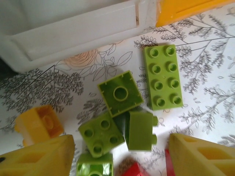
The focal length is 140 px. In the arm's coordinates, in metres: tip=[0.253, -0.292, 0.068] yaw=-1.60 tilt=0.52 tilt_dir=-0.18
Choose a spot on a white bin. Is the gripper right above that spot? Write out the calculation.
White bin: at (73, 29)
Going straight down, the gripper lands at: (118, 129)
Error right in the image ~ -0.033 m
Error up in the image ~ 0.079 m
Image right, in the arm's axes = (cos(yaw), sin(yaw)) = (cos(-1.60), sin(-1.60)) = (-0.029, -1.000)
Image up, in the arm's axes = (-sin(yaw), cos(yaw)) = (1.000, -0.029)
Move = error right * image right + error up * image up = -0.033 * (-0.029, -1.000) + 0.079 * (1.000, -0.029) = (0.080, 0.031) m
Target = tip + move = (0.253, -0.292) + (0.080, 0.031) = (0.333, -0.261) m
Distance to move = sqrt(0.080**2 + 0.031**2) = 0.086 m
Lined up (within 0.02 m)? 0.086 >= 0.02, so no
